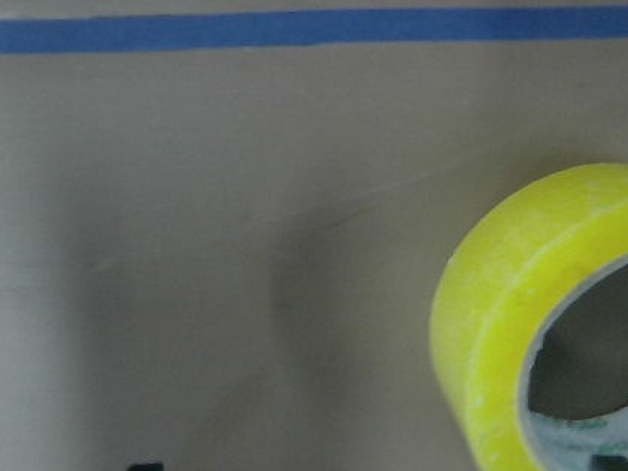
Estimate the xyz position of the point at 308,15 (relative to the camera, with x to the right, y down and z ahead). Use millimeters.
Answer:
(-2, -68, 211)

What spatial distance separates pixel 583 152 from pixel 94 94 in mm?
158

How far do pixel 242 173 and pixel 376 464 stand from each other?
0.116m

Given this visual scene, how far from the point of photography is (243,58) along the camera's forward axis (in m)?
0.213

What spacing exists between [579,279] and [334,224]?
0.078m

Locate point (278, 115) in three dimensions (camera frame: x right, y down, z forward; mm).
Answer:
(-11, -38, 218)

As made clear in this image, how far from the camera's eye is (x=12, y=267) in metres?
0.225

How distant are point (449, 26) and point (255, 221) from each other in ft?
0.286

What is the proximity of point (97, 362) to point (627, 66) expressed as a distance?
0.200 metres

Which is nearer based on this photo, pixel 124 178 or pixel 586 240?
pixel 586 240

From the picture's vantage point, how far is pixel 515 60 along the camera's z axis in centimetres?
21.7

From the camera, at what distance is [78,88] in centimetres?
21.3

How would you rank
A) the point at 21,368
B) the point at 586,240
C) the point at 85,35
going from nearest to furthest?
the point at 586,240
the point at 85,35
the point at 21,368

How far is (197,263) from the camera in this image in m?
0.228

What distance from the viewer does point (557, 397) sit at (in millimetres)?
248

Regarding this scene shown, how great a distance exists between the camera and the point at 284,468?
0.813 ft

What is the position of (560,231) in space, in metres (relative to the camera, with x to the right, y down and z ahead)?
(0.068, -0.001, 0.189)

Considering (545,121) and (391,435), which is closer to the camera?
(545,121)

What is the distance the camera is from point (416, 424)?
0.810 ft

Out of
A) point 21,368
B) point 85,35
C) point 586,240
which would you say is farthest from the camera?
point 21,368

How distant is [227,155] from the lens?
220 millimetres

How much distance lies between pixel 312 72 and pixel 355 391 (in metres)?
0.110

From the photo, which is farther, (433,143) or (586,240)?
(433,143)
